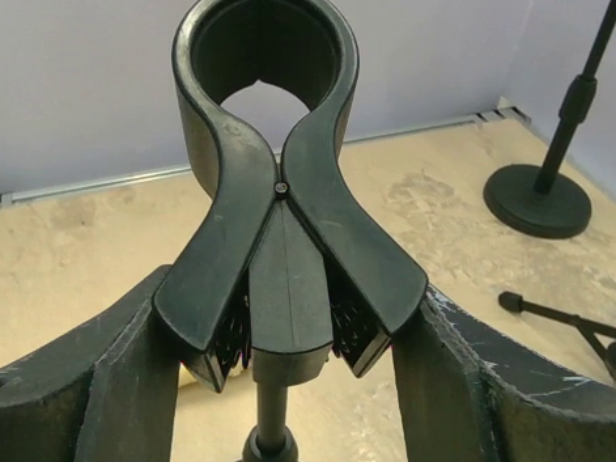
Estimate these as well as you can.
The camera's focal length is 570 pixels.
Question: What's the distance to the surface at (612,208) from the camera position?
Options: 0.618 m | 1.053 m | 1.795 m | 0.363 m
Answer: 0.618 m

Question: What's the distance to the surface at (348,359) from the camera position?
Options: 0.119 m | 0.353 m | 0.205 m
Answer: 0.119 m

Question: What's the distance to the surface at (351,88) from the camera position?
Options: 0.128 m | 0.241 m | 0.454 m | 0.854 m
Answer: 0.128 m

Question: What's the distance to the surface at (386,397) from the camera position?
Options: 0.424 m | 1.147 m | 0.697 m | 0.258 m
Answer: 0.424 m

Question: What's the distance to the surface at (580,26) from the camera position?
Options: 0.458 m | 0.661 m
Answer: 0.661 m

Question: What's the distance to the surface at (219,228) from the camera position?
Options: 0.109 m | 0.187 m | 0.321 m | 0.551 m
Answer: 0.109 m

